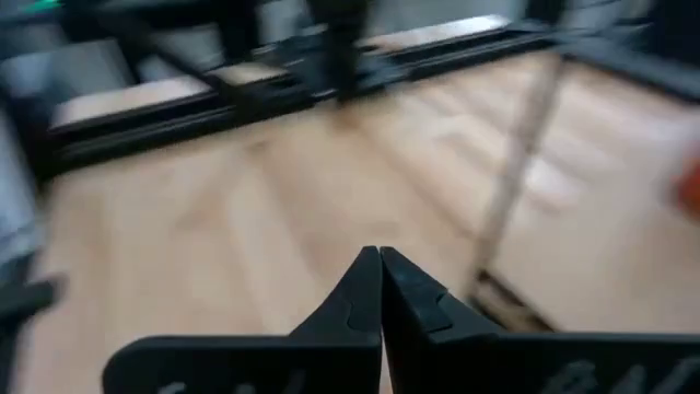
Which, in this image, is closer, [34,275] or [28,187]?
[34,275]

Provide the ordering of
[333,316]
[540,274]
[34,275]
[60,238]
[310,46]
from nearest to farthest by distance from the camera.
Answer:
[333,316]
[540,274]
[34,275]
[60,238]
[310,46]

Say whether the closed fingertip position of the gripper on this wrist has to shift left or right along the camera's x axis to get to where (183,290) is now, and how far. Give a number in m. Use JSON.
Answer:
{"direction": "left", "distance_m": 0.132}

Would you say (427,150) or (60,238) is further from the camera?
(427,150)

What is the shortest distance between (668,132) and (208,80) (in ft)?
1.472

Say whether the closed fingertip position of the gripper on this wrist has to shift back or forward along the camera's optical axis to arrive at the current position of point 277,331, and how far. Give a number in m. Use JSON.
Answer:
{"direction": "forward", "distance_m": 0.127}

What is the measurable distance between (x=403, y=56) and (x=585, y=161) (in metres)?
0.301

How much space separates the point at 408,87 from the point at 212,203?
12.52 inches

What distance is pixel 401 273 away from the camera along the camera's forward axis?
8.5cm

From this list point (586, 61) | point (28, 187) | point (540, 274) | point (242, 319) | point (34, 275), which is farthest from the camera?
point (586, 61)

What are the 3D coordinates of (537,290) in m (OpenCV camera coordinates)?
(0.111, 0.053, 0.205)

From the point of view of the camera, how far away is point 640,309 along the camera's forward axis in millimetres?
196

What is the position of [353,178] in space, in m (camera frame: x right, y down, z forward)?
(0.006, -0.020, 0.353)

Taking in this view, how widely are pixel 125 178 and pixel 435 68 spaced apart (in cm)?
43.4

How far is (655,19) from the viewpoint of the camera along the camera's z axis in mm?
508

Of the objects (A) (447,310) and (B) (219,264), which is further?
(B) (219,264)

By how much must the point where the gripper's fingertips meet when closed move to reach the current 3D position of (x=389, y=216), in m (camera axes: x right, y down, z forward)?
(0.027, -0.004, 0.204)

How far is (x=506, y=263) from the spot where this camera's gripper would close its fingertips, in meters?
0.144

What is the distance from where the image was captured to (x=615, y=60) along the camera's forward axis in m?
0.515

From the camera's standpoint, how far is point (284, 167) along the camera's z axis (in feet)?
1.206

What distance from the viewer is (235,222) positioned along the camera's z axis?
0.311m

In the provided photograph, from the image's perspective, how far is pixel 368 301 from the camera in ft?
0.230

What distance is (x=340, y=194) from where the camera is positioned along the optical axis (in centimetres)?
33.6

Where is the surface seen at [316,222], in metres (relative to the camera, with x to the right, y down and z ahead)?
(-0.027, 0.020, 0.309)

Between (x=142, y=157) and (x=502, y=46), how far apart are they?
21.54 inches

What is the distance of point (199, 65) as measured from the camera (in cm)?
35.0

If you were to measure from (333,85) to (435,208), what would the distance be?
0.232 meters
